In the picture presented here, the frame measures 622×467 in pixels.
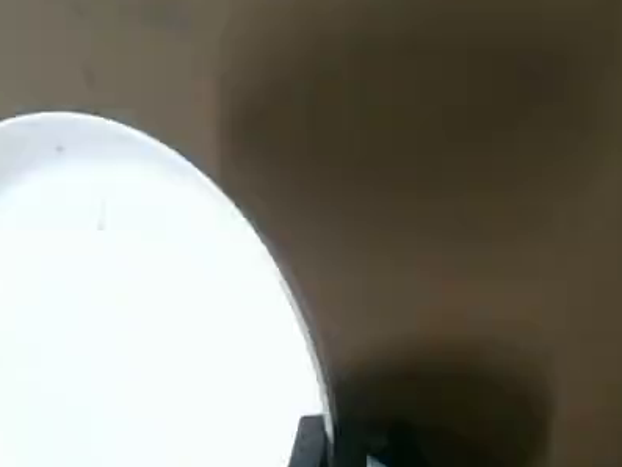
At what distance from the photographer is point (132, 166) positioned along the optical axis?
17.4 cm

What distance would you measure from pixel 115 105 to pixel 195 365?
222 mm

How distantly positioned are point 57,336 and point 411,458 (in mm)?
266

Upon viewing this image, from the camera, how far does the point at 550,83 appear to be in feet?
1.279

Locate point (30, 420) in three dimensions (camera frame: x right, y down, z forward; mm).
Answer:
(-89, 60, 202)

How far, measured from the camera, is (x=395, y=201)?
1.305ft

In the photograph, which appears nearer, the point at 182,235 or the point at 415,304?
the point at 182,235

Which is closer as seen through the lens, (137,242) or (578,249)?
(137,242)

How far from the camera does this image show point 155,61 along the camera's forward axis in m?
0.355

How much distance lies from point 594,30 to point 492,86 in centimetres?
7.9

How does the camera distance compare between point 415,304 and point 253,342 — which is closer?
point 253,342

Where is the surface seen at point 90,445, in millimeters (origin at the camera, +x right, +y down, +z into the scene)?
(-70, 67, 199)

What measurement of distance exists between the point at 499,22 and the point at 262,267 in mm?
284

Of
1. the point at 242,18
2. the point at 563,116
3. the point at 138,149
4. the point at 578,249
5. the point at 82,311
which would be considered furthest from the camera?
the point at 578,249

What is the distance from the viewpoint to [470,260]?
417 millimetres

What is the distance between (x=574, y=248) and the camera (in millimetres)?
425

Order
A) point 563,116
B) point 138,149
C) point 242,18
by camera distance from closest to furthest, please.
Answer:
1. point 138,149
2. point 242,18
3. point 563,116

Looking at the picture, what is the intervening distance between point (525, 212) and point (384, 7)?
16.9cm

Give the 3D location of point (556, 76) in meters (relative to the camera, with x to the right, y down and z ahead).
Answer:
(0.163, -0.105, 0.389)

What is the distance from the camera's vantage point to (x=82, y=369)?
7.75 inches

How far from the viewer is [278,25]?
359 millimetres

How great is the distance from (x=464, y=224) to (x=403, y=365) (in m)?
0.111

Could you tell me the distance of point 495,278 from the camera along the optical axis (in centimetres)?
42.3
